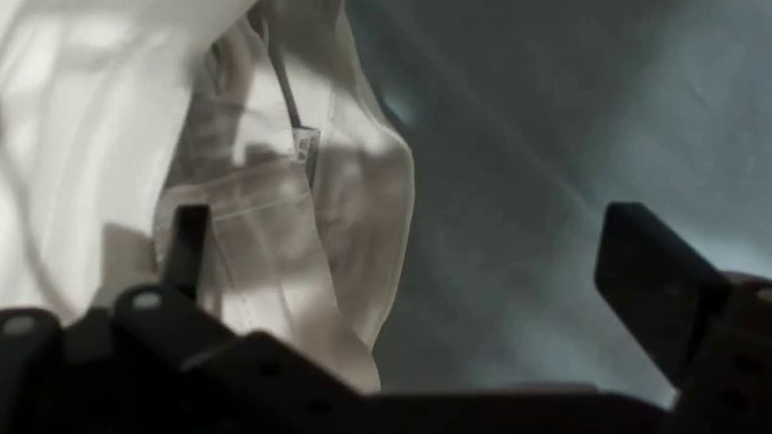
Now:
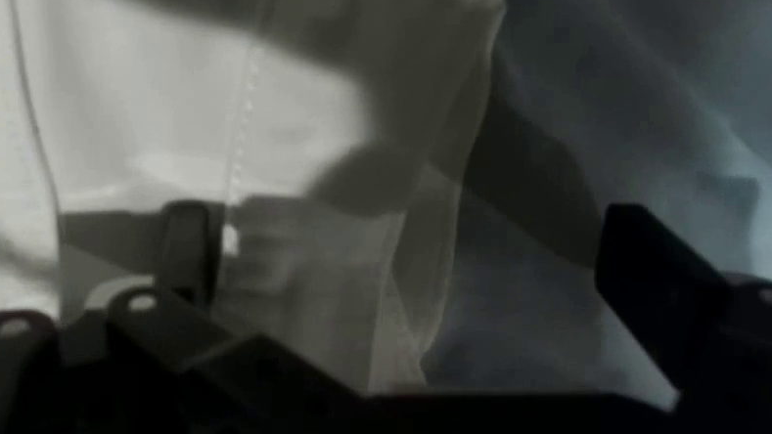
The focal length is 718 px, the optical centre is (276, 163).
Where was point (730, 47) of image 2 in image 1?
[592, 149]
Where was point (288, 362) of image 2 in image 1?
on the gripper
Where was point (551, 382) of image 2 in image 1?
[482, 359]
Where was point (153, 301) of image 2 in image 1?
on the gripper
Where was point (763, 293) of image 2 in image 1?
on the gripper
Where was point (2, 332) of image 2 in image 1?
on the gripper
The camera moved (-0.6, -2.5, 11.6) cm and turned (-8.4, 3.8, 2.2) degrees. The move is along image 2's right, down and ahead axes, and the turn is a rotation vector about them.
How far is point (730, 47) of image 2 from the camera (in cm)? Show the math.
Same point in image 1: (592, 149)
Lens distortion: small
Without the rotation = (592, 149) rotated by (8.4, -3.8, -2.2) degrees = (538, 33)
Parallax in x = 538 − 730 = -192 px
Pixels from centre = 538 − 276 = 262 px
Depth = (focal length × move right − pixels from centre × move ahead) ÷ parallax = (718 × (-0.6) − 262 × 11.6) ÷ (-192) = (-430.8 − 3039.2) ÷ (-192) = -3470 ÷ (-192) = 18.1 cm
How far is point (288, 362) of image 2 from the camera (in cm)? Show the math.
Same point in image 1: it moves with the camera, so can't triangulate
Depth by eye ≈ 9.3 cm
